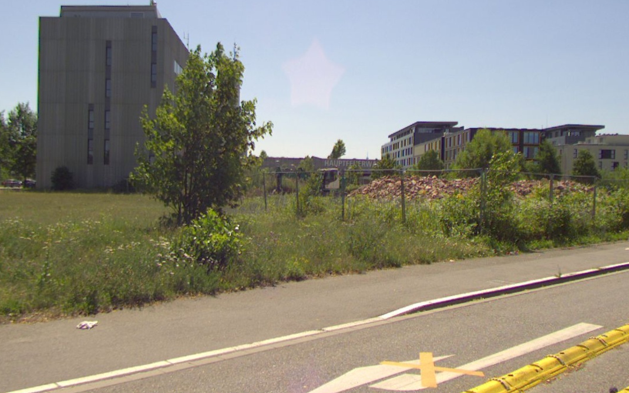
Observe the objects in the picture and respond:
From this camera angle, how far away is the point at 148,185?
52.4 ft

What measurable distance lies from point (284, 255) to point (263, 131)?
7.38 meters

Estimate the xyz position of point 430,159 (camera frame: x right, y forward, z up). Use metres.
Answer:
(15.48, 80.26, 4.80)

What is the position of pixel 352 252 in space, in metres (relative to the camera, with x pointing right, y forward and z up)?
(0.69, 10.97, -1.01)

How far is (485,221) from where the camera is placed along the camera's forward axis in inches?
582

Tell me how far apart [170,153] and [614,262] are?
1132 centimetres

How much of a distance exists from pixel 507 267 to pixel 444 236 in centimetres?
281

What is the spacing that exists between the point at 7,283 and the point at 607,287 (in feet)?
30.1

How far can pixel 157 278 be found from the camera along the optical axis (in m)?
7.50

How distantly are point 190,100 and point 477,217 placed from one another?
8052 mm

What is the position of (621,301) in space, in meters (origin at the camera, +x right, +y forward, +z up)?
(4.34, 8.72, -1.43)

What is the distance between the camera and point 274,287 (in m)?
8.57

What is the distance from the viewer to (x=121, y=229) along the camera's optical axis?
47.4 feet

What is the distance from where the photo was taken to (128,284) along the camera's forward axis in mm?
7304

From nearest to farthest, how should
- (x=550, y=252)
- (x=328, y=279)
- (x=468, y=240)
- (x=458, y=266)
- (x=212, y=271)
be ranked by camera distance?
(x=212, y=271) → (x=328, y=279) → (x=458, y=266) → (x=468, y=240) → (x=550, y=252)

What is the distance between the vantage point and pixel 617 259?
13.5 metres

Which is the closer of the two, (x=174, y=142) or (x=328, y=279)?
(x=328, y=279)

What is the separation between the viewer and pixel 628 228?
20.6 m

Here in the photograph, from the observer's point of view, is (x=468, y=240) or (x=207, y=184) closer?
(x=468, y=240)

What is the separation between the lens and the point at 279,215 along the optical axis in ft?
75.7

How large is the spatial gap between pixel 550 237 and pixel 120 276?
1344cm

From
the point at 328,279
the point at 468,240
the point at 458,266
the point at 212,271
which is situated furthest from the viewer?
the point at 468,240
